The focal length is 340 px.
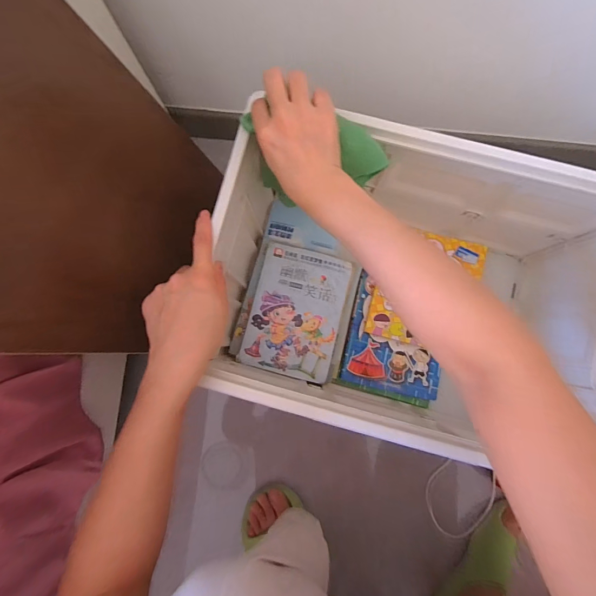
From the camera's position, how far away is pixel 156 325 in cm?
33.4

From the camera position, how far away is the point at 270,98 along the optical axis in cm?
33.5

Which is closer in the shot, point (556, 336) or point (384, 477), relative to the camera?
point (556, 336)

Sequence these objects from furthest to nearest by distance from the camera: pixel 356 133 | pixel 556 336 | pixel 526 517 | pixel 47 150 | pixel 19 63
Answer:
pixel 556 336, pixel 356 133, pixel 47 150, pixel 19 63, pixel 526 517

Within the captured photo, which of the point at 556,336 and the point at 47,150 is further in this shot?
the point at 556,336

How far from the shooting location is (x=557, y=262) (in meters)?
0.536

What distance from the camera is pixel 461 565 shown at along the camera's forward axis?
54.8cm

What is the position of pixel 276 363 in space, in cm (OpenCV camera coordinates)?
(-3.5, 10.6, 54.8)

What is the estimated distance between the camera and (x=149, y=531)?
0.976 ft

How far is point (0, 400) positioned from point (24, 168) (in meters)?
0.213

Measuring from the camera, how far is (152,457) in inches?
11.96

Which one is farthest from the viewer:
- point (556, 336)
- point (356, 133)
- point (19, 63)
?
point (556, 336)

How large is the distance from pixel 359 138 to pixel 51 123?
300mm

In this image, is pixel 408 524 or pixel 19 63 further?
pixel 408 524

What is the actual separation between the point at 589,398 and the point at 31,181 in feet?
2.111

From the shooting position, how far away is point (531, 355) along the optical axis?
0.803ft

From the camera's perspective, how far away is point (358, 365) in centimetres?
60.1

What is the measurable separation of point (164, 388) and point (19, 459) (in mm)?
176

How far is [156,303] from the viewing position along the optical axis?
34.0 centimetres

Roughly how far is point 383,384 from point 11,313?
20.49 inches

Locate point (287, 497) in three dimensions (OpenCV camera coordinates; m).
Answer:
(-0.018, 0.345, 0.587)

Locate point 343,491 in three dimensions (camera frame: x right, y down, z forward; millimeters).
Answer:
(86, 366, 643)

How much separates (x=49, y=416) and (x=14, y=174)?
9.77 inches
